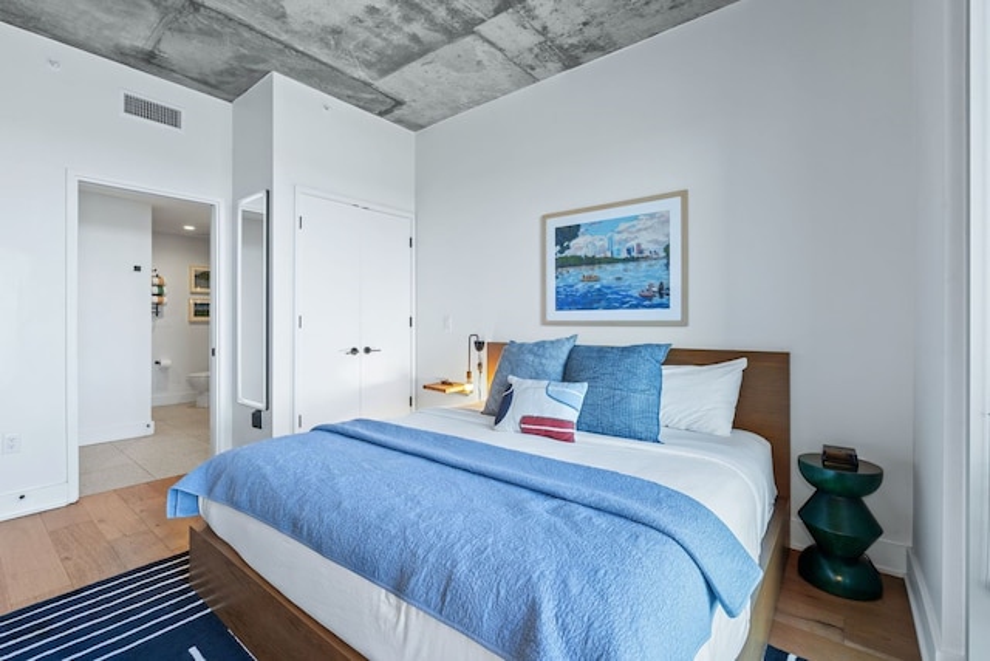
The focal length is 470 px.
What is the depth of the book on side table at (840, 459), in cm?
203.9
